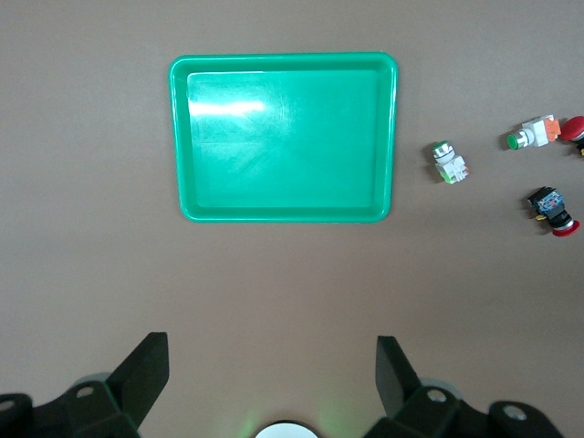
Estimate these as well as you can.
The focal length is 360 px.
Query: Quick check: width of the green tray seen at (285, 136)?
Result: about 33.3 centimeters
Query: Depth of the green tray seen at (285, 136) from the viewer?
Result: about 56.0 centimeters
